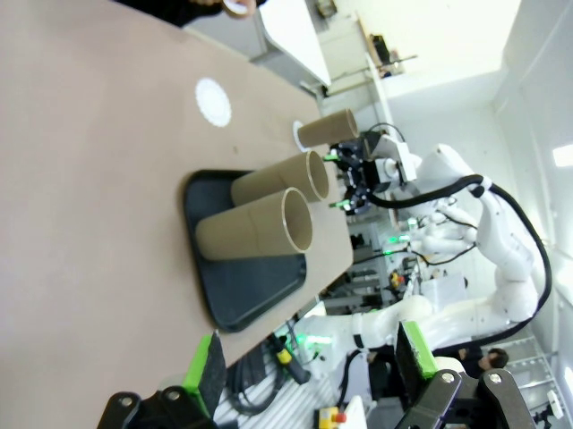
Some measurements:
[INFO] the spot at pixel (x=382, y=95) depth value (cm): 327
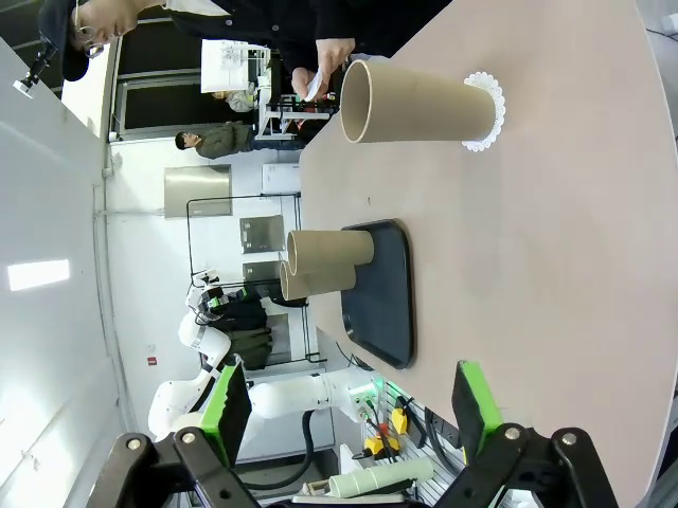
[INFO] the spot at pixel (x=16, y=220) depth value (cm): 189
